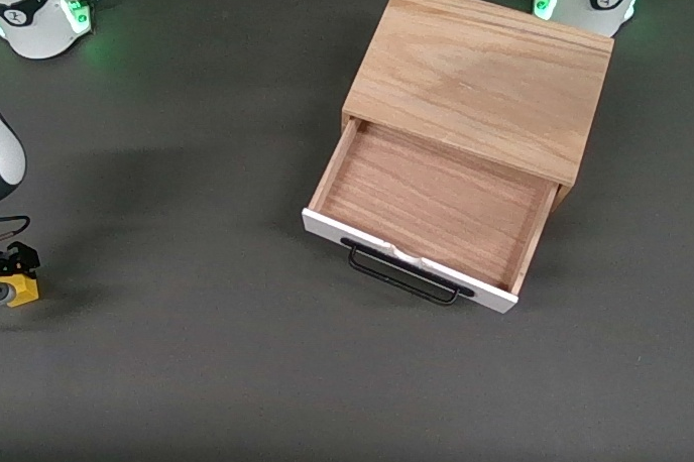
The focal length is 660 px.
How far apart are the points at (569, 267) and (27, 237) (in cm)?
91.5
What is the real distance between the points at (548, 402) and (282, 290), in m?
0.447
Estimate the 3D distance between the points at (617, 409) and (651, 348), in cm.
11.3
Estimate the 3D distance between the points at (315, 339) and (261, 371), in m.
0.099
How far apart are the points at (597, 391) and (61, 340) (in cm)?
84.8
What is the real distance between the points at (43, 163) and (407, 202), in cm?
65.7
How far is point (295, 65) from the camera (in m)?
1.226
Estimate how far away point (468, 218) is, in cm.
98.6
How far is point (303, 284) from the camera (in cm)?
108.9
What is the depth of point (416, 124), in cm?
94.4
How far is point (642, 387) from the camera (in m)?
1.005
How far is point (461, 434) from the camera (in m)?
0.995
